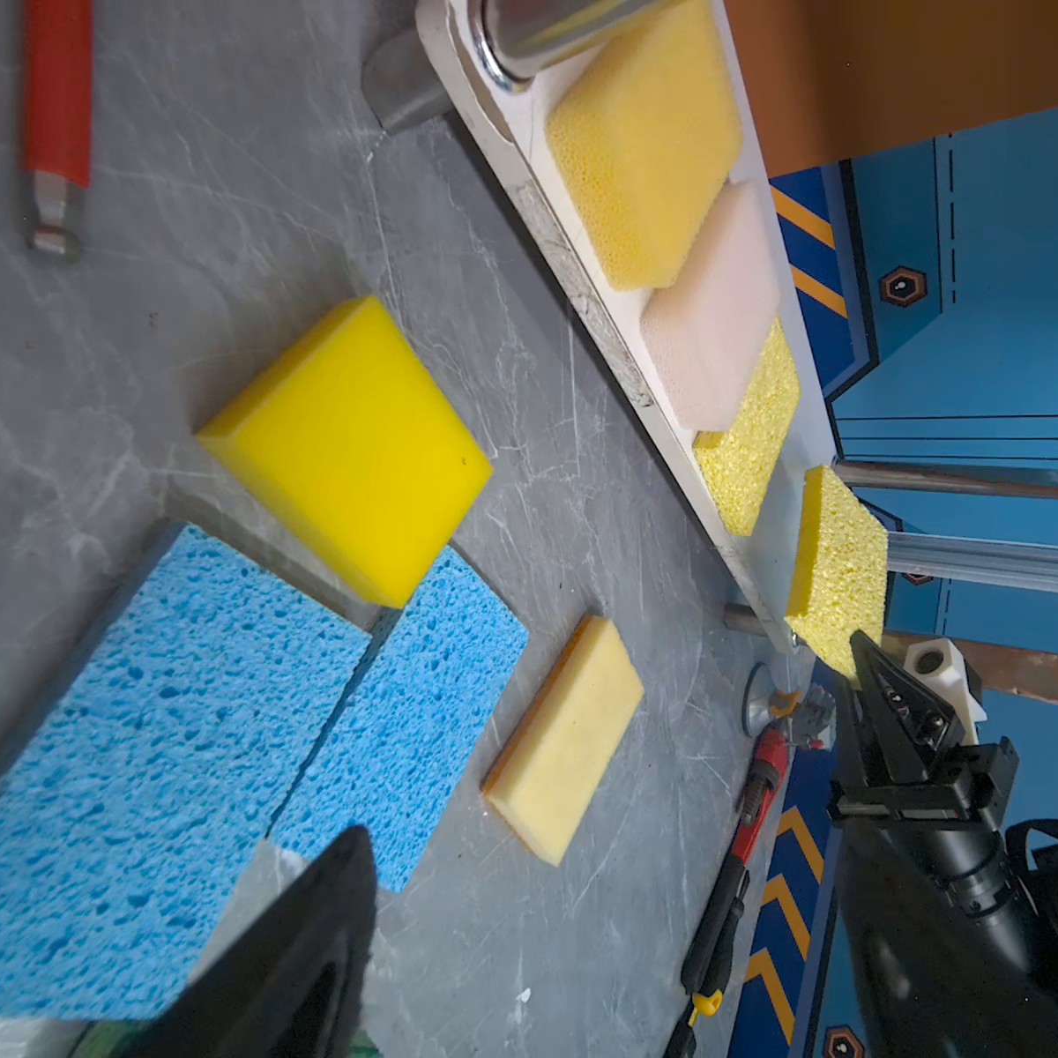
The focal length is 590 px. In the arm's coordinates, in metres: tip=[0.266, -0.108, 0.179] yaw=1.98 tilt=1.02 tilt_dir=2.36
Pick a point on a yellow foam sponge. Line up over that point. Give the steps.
Yellow foam sponge: at (345, 443)
Where the gripper would land: (176, 661)
Error right in the picture: about 0.051 m
Error up in the picture: about 0.059 m
Picture right, in the arm's axes = (cos(yaw), sin(yaw)) = (cos(1.98), sin(1.98)) = (-0.398, 0.917)
Picture up, in the arm's axes = (-sin(yaw), cos(yaw)) = (-0.917, -0.398)
Move = error right * picture right + error up * picture up = 0.051 * (-0.398, 0.917) + 0.059 * (-0.917, -0.398) = (-0.074, 0.023) m
Goal = tip + move = (0.266, -0.108) + (-0.074, 0.023) = (0.192, -0.085) m
Distance to move = sqrt((-0.074)^2 + 0.023^2) = 0.077 m
Lined up before the move (within 0.02 m)? 0.077 >= 0.02, so no
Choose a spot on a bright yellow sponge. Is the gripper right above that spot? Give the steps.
Bright yellow sponge: at (739, 453)
Where the gripper would land: (176, 661)
Error right in the picture: about 0.264 m
Error up in the picture: about 0.050 m
Picture right, in the arm's axes = (cos(yaw), sin(yaw)) = (cos(1.98), sin(1.98)) = (-0.398, 0.917)
Picture up, in the arm's axes = (-sin(yaw), cos(yaw)) = (-0.917, -0.398)
Move = error right * picture right + error up * picture up = 0.264 * (-0.398, 0.917) + 0.050 * (-0.917, -0.398) = (-0.151, 0.222) m
Goal = tip + move = (0.266, -0.108) + (-0.151, 0.222) = (0.115, 0.114) m
Distance to move = sqrt((-0.151)^2 + 0.222^2) = 0.268 m
Lined up (within 0.02 m)? 0.268 >= 0.02, so no
